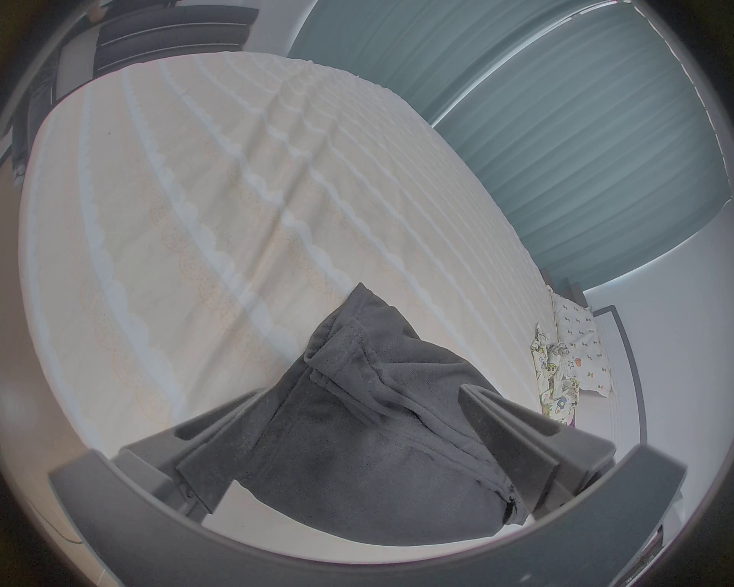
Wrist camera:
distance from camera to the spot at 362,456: 12 cm
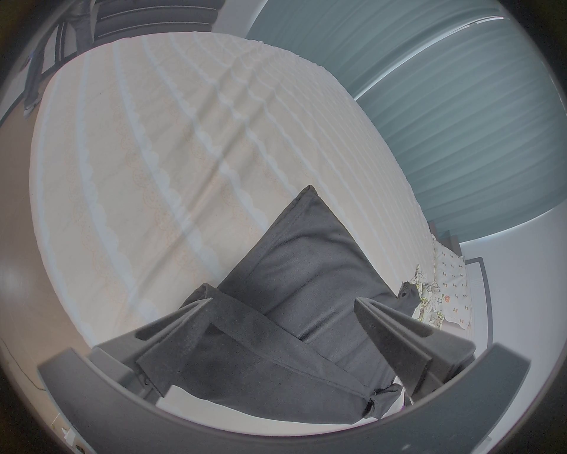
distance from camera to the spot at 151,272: 11 cm
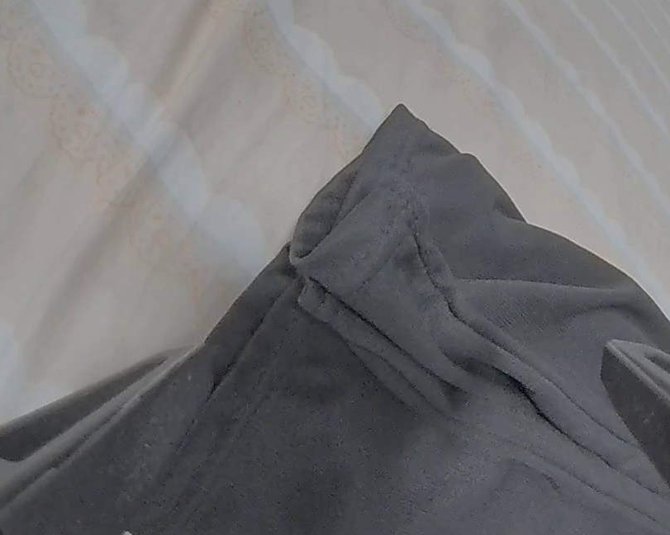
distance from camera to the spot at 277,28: 16 cm
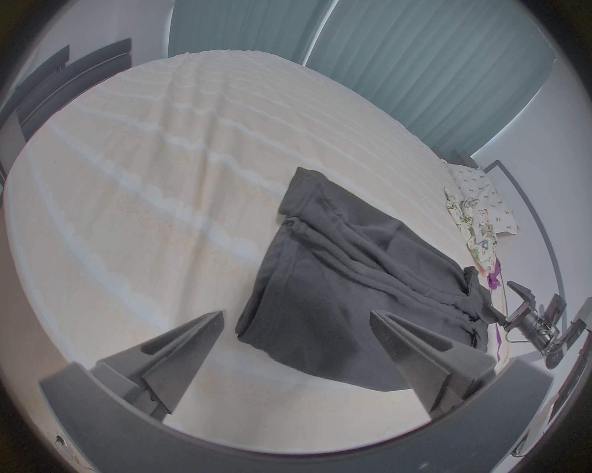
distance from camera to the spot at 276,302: 11 cm
